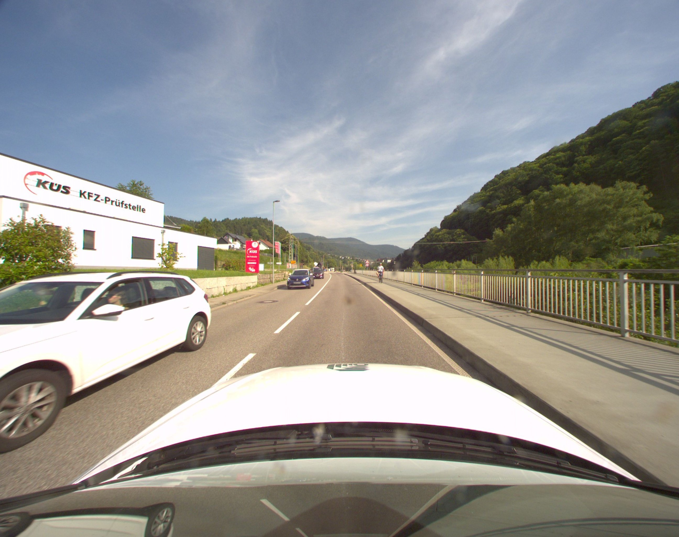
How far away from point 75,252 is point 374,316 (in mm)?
9828

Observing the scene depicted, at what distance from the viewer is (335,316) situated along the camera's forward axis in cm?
801

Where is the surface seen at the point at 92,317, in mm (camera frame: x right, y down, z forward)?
(-3024, 595, 3050)

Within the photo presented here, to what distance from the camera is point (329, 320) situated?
7546 mm

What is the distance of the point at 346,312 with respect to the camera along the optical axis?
28.5ft

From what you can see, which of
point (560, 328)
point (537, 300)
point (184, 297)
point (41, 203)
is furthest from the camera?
point (41, 203)

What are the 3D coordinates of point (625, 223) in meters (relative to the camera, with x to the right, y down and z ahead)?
(62.83, -9.71, 56.75)

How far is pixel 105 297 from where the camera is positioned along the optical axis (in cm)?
456

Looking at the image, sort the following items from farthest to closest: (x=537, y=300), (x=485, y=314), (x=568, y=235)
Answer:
(x=568, y=235)
(x=537, y=300)
(x=485, y=314)

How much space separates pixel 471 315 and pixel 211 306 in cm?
636

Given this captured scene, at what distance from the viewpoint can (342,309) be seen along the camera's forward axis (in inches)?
377

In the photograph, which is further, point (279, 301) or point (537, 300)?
point (279, 301)

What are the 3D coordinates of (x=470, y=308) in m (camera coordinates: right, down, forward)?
(3.93, 1.28, 7.93)

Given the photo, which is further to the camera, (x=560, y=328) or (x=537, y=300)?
(x=537, y=300)

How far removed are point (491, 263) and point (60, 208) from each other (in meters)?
48.2

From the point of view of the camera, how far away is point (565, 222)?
223 feet

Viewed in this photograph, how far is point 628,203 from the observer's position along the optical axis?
2292 inches

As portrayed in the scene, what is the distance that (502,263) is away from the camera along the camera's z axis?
1606 inches

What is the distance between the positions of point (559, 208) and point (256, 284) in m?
84.6

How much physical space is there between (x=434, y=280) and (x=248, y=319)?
10.3m

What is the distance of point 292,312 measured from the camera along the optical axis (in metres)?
8.97

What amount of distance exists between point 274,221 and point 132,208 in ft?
36.8

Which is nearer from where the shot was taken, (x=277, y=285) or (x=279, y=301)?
(x=279, y=301)
